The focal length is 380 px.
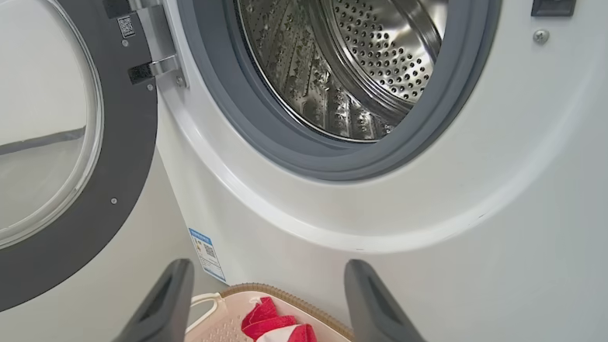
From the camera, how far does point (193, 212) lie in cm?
65.3

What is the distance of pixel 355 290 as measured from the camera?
9.3cm

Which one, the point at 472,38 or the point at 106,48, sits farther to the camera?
the point at 106,48

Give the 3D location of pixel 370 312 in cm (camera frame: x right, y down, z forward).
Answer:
(1.5, 3.1, 8.2)

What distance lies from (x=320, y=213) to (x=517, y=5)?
0.900ft

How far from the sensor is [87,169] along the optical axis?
1.523 feet

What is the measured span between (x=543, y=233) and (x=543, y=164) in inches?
2.18

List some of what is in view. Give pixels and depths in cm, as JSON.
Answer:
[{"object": "hinge", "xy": [152, 32], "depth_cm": 48.9}]

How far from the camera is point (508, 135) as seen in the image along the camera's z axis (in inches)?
12.09

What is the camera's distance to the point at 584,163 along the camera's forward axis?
0.878ft

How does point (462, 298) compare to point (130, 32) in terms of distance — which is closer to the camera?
point (462, 298)

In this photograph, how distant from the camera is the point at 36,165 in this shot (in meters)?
0.435

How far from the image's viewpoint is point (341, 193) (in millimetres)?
439

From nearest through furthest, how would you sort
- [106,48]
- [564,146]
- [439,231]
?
[564,146] → [439,231] → [106,48]

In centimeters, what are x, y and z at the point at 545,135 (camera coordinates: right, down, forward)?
(16.3, -2.3, 28.6)

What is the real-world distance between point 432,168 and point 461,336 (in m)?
0.183

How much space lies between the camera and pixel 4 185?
0.413 meters

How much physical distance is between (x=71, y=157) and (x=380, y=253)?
1.283ft
